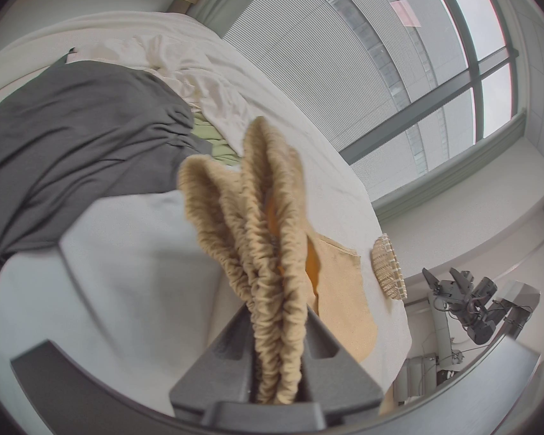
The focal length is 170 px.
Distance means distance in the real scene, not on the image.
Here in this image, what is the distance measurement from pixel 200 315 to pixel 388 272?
0.589 m

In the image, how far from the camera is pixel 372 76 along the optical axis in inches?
33.06

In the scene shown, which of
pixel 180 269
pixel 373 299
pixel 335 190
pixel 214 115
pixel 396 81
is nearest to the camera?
pixel 180 269

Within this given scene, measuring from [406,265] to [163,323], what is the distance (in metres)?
2.213

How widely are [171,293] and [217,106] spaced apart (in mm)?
269

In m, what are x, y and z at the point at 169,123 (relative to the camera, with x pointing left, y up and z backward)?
(0.108, 0.098, -0.140)

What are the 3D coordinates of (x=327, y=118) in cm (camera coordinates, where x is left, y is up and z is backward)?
(-43.6, 78.0, -114.1)

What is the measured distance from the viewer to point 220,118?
0.234 metres

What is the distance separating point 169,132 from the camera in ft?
0.458

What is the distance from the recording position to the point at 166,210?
125 mm

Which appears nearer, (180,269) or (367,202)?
(180,269)

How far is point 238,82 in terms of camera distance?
39.6cm

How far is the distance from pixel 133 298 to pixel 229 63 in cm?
70.2

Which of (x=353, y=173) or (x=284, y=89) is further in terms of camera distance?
(x=353, y=173)

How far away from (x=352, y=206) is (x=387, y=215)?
1.474 metres

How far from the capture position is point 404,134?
1.111m

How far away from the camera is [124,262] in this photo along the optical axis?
0.277ft

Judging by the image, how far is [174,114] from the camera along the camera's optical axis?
0.152 metres

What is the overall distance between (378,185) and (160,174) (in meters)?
1.982

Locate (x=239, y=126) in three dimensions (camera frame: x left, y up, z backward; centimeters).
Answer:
(5.8, 16.2, -26.6)

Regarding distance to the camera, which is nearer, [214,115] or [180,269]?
[180,269]

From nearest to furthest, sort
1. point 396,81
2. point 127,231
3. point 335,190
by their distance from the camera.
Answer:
point 127,231, point 335,190, point 396,81

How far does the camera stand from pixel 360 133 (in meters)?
1.239
